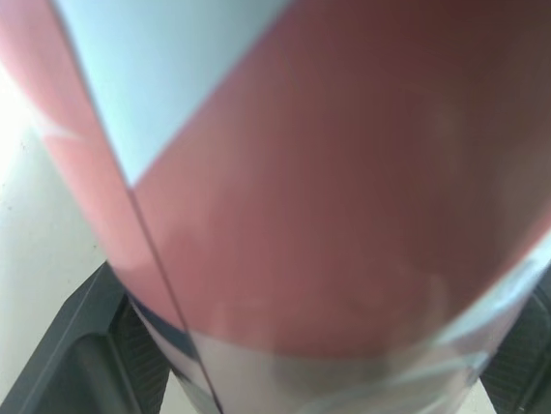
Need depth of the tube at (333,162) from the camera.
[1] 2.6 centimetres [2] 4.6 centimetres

2

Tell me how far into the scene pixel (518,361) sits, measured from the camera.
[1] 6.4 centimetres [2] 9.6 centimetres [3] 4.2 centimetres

1

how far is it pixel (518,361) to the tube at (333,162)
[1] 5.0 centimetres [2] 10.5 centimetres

1

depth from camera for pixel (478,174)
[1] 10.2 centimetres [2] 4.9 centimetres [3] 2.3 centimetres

2

